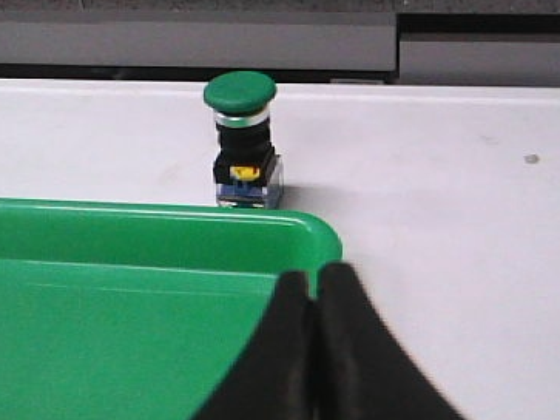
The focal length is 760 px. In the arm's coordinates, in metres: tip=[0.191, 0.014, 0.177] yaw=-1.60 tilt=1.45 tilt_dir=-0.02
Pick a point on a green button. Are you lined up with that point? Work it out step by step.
Green button: at (236, 93)
Spot straight below the gripper: below the picture
Offset right in the picture ≈ -0.046 m
Offset up in the picture ≈ 0.260 m
Picture right, in the arm's axes = (cos(yaw), sin(yaw)) = (cos(-1.60), sin(-1.60)) = (-0.029, -1.000)
Picture up, in the arm's axes = (-sin(yaw), cos(yaw)) = (1.000, -0.029)
Move = offset right · picture right + offset up · picture up = -0.046 · (-0.029, -1.000) + 0.260 · (1.000, -0.029) = (0.261, 0.038) m
New position = tip + move = (0.191, 0.014) + (0.261, 0.038) = (0.452, 0.052) m
Length of the move = √(0.261² + 0.038²) = 0.264 m
Lined up (within 0.02 m)? 0.264 ≥ 0.02, so no
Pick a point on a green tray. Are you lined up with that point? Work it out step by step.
Green tray: at (16, 348)
Spot straight below the gripper: below the picture
Offset right in the picture ≈ -0.145 m
Offset up in the picture ≈ 0.169 m
Picture right, in the arm's axes = (cos(yaw), sin(yaw)) = (cos(-1.60), sin(-1.60)) = (-0.029, -1.000)
Picture up, in the arm's axes = (-sin(yaw), cos(yaw)) = (1.000, -0.029)
Move = offset right · picture right + offset up · picture up = -0.145 · (-0.029, -1.000) + 0.169 · (1.000, -0.029) = (0.173, 0.140) m
New position = tip + move = (0.191, 0.014) + (0.173, 0.140) = (0.364, 0.154) m
Length of the move = √(0.173² + 0.140²) = 0.223 m
Lined up (within 0.02 m)? 0.223 ≥ 0.02, so no
